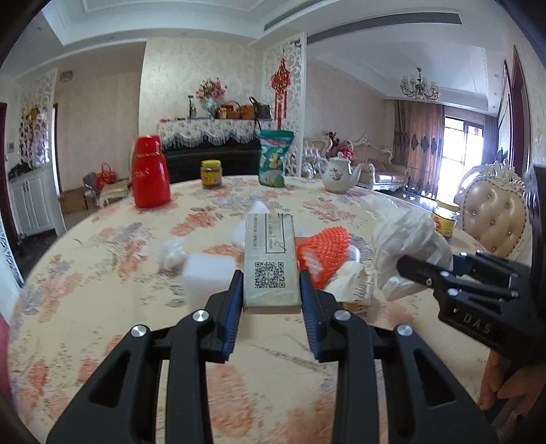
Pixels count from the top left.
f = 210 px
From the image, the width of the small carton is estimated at 31 mm.
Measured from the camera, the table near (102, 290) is 245 mm away.
